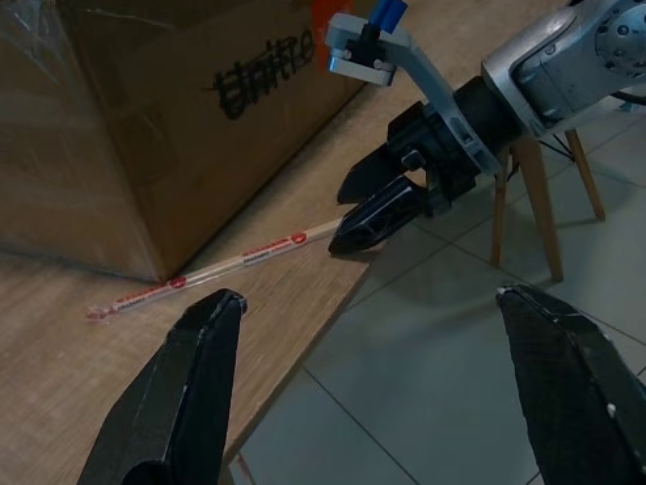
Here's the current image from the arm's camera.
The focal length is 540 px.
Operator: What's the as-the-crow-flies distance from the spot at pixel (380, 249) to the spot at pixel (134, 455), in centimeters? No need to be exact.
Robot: Around 27 centimeters, point to point.
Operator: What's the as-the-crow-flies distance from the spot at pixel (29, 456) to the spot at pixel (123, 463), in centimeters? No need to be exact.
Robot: Around 22 centimeters, point to point.
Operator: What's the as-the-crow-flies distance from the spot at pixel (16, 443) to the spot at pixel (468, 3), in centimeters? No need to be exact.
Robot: Around 79 centimeters, point to point.
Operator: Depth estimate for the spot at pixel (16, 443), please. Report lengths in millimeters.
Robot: I'd estimate 249 millimeters.
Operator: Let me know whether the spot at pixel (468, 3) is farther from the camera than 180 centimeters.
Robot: no
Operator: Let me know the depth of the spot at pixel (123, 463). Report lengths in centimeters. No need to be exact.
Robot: Estimated at 7 centimeters.
